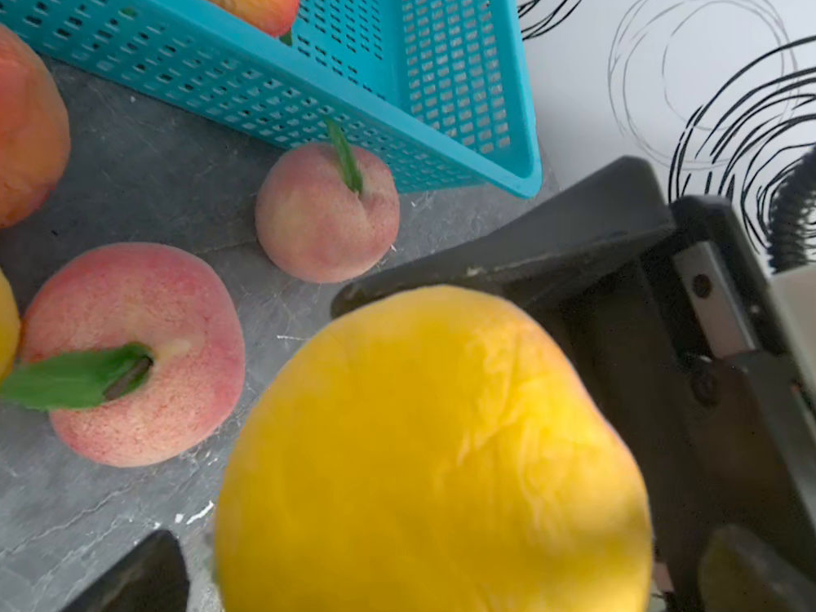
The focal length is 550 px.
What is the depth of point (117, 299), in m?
0.189
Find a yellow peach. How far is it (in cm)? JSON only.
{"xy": [427, 510], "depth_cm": 7.5}
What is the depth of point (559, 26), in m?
0.688
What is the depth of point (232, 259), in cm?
30.1
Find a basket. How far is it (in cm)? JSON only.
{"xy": [206, 69], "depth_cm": 25.0}
